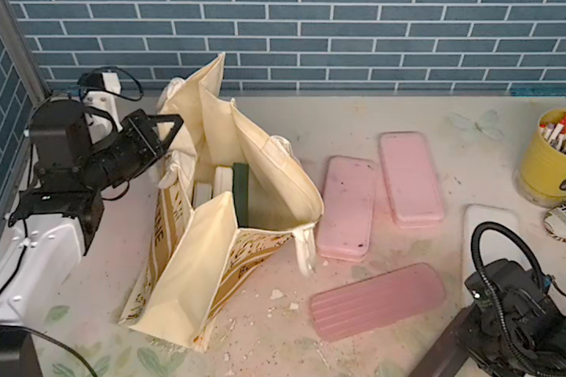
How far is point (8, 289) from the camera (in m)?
0.499
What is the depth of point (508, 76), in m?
1.249
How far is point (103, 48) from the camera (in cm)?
118.4
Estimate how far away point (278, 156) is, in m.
0.810
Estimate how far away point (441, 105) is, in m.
1.238
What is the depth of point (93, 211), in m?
0.649
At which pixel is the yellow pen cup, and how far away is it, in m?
(565, 146), 1.015 m
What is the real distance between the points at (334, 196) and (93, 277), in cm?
43.3
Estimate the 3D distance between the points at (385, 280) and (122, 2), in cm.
70.1
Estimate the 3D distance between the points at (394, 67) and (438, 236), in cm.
38.8
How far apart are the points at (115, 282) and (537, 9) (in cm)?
91.7
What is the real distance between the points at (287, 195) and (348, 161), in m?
0.299
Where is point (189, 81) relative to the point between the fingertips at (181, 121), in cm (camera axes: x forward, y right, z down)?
0.1, 1.1, -5.8
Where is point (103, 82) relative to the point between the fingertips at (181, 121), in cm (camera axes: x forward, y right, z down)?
-6.0, -9.4, -4.9
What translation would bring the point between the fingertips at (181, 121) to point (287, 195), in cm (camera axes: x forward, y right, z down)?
-0.5, 15.4, 10.8
